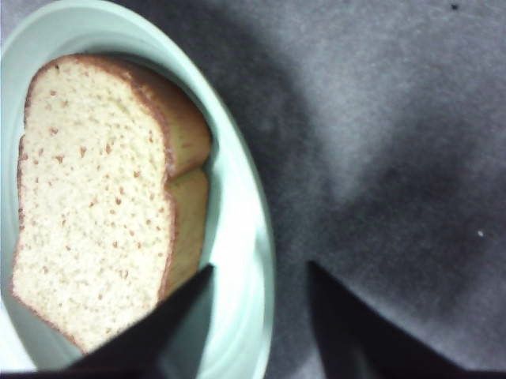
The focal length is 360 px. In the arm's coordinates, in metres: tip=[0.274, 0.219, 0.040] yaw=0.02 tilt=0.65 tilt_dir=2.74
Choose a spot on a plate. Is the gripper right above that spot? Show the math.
Plate: at (247, 238)
Where the gripper would land: (281, 264)
Offset right in the picture ≈ -0.012 m
Offset up in the picture ≈ 0.010 m
Picture right, in the arm's axes = (cos(yaw), sin(yaw)) = (cos(0.02), sin(0.02)) = (1.000, 0.020)
Picture up, in the arm's axes = (-sin(yaw), cos(yaw)) = (-0.020, 1.000)
Move = offset right × picture right + offset up × picture up = -0.012 × (1.000, 0.020) + 0.010 × (-0.020, 1.000) = (-0.012, 0.010) m
Target = tip + move = (0.274, 0.219) + (-0.012, 0.010) = (0.262, 0.229) m
Distance to move = √((-0.012)² + 0.010²) = 0.016 m
Lined up (within 0.02 m)? 0.016 < 0.02, so yes
